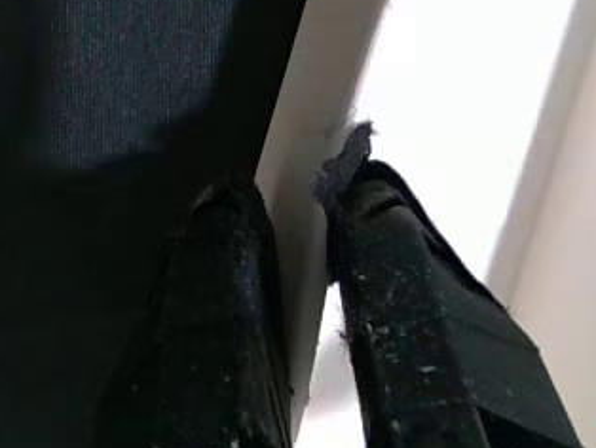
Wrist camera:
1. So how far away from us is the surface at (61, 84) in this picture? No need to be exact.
12 centimeters.
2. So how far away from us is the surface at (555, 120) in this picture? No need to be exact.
14 centimeters.
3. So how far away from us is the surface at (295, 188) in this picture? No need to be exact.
10 centimeters.
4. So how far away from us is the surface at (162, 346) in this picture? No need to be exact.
7 centimeters.
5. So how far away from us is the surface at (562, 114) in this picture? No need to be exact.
14 centimeters.
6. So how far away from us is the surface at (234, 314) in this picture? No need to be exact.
7 centimeters.
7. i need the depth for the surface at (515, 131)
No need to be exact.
13 centimeters.
